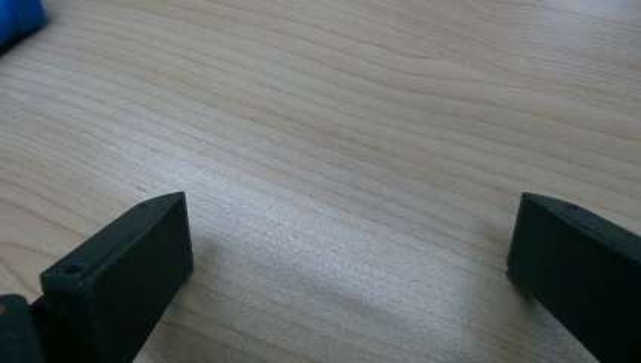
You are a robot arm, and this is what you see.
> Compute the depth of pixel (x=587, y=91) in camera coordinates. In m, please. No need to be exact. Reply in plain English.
Pixel (x=587, y=91) sits 0.12 m from the camera.
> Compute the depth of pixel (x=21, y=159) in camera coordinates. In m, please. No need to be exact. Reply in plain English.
Pixel (x=21, y=159) sits 0.11 m from the camera.
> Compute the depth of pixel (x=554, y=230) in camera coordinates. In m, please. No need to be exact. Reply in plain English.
Pixel (x=554, y=230) sits 0.07 m from the camera.
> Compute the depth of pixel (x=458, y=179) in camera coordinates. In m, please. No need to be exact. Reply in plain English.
Pixel (x=458, y=179) sits 0.11 m from the camera.
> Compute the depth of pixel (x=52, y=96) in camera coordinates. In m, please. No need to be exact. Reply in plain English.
Pixel (x=52, y=96) sits 0.13 m from the camera.
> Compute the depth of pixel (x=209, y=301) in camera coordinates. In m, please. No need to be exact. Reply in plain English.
Pixel (x=209, y=301) sits 0.09 m from the camera.
